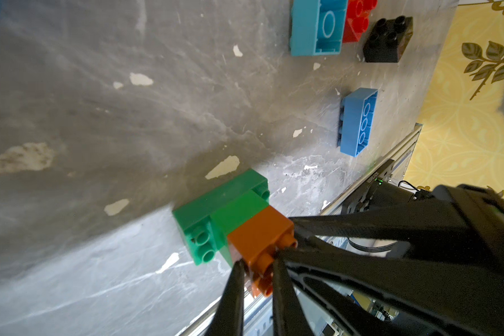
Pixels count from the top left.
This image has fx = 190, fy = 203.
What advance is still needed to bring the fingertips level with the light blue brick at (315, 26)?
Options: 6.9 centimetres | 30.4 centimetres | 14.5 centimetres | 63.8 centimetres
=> 6.9 centimetres
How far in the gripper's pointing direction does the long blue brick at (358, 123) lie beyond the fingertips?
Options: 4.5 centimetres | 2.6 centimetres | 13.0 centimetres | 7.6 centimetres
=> 13.0 centimetres
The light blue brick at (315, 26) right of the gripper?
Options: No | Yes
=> Yes
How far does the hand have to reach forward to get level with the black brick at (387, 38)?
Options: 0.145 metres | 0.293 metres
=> 0.145 metres
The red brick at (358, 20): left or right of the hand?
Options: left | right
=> right
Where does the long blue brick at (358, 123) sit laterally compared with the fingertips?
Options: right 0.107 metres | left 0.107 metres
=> right 0.107 metres
